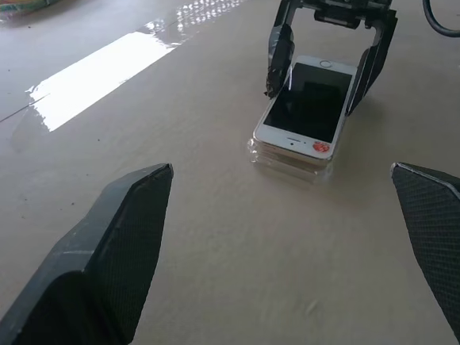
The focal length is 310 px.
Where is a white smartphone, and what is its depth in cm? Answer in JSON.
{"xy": [302, 122], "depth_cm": 22.2}
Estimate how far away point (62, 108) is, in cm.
24.6
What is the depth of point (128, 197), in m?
0.071
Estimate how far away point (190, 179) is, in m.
0.200
